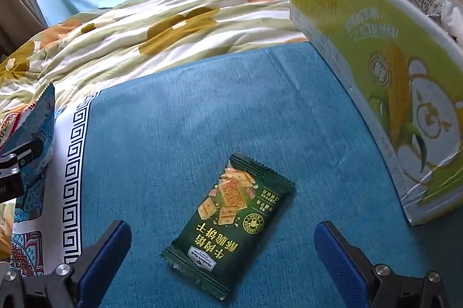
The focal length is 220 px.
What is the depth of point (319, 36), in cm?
18.9
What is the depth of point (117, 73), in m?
0.52
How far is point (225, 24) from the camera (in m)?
0.51
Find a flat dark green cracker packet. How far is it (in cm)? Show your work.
Pixel: (231, 224)
Endpoints: (198, 206), (259, 243)
Size in the image = √((259 - 198)² + (243 - 206)²) = 71 px
Actual size ≈ 4.9 cm
Depth = focal length × actual size / size in the image = 220 × 4.9 / 71 = 15.2 cm
